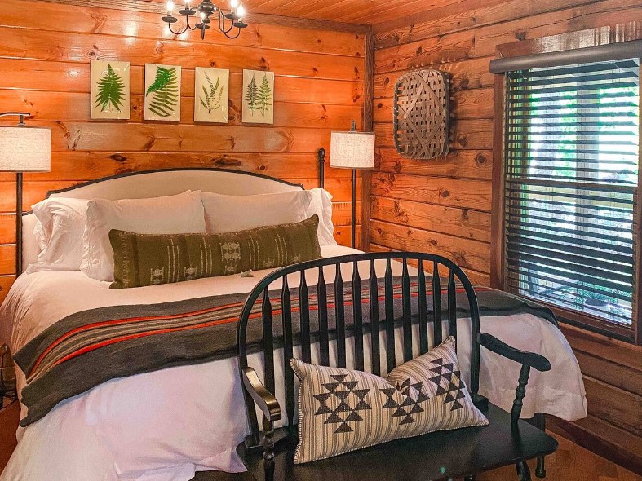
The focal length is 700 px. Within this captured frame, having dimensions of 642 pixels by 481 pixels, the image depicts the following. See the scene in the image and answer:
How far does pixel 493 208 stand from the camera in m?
3.76

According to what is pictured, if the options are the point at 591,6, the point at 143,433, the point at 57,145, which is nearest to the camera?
the point at 143,433

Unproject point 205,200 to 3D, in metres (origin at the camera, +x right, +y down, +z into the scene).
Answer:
(-0.63, -0.22, 3.85)

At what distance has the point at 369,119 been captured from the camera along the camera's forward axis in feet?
16.2

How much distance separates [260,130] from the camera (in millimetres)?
4549

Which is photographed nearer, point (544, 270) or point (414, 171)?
point (544, 270)

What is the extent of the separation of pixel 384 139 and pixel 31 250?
7.78 feet

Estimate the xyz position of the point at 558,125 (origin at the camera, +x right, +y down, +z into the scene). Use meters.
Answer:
(1.15, -0.56, 3.38)

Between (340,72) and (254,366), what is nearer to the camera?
(254,366)

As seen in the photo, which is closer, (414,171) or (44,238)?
(44,238)

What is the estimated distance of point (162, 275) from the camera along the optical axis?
329 centimetres

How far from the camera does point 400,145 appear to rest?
14.8ft

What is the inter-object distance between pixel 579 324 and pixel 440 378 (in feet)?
4.38

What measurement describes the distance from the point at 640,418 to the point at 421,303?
1.35 meters

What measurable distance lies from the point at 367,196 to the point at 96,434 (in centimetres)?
325

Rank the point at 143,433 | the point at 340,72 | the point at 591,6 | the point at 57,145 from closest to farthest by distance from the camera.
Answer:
1. the point at 143,433
2. the point at 591,6
3. the point at 57,145
4. the point at 340,72

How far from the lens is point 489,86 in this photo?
380 cm

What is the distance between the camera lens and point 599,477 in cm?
296

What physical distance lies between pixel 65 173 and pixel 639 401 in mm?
3187

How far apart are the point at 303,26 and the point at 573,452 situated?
9.96 feet

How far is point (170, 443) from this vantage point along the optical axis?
83.7 inches

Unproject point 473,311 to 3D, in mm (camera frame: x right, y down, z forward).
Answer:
(548, 256, 2515)

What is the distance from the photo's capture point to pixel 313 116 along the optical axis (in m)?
4.73
